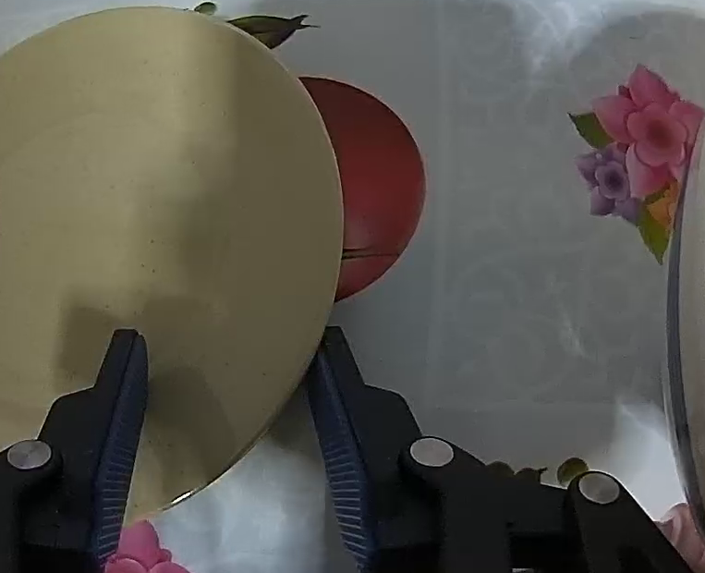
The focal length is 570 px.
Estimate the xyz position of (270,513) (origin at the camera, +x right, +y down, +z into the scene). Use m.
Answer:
(-0.017, 0.053, 0.125)

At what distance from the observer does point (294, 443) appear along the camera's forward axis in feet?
0.424

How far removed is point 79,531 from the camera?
6.5cm

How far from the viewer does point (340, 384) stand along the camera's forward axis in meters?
0.101

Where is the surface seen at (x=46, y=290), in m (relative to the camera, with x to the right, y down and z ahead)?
(-0.081, 0.003, 0.137)

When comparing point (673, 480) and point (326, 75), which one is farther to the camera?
point (326, 75)

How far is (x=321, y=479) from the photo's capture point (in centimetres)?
12.7

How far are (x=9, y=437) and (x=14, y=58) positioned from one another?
0.384ft

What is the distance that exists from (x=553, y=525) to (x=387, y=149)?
0.337 ft

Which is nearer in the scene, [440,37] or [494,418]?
[494,418]

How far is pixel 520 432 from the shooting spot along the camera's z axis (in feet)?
0.411

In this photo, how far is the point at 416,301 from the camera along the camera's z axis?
0.136m

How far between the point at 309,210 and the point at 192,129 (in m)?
0.043

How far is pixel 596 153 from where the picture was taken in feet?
0.463

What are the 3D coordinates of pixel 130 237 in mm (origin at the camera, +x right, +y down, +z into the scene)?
(-57, -12, 139)

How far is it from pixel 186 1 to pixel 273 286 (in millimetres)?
113

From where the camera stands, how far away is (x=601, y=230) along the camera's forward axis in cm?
13.6

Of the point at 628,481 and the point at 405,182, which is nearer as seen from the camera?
the point at 628,481

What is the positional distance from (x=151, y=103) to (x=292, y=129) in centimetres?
4.5

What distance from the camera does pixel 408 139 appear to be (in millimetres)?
147

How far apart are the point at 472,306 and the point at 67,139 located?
0.397ft
